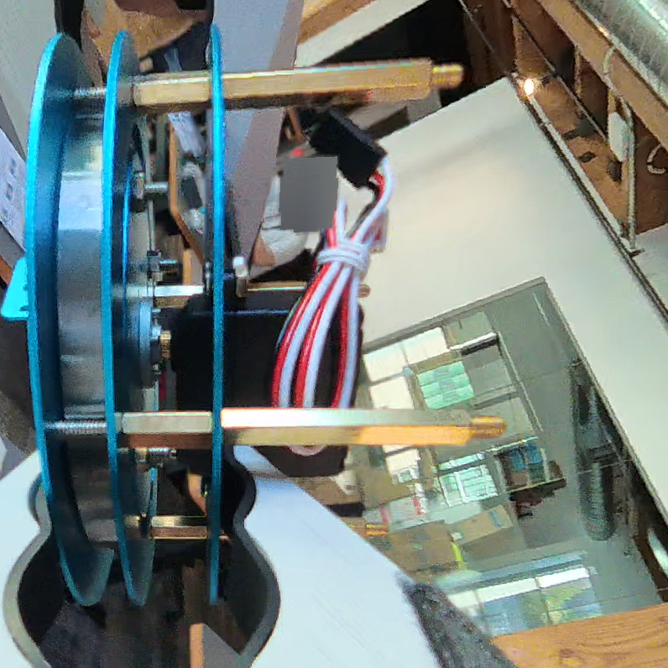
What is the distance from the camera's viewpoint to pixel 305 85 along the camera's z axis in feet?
0.461

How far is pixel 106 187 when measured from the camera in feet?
0.357

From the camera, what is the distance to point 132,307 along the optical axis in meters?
0.117

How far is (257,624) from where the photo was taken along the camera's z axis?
9.6 centimetres

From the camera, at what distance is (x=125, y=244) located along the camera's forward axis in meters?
0.116

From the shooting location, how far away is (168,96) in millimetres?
129

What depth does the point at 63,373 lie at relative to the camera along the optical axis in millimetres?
105

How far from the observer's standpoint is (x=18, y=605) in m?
0.077
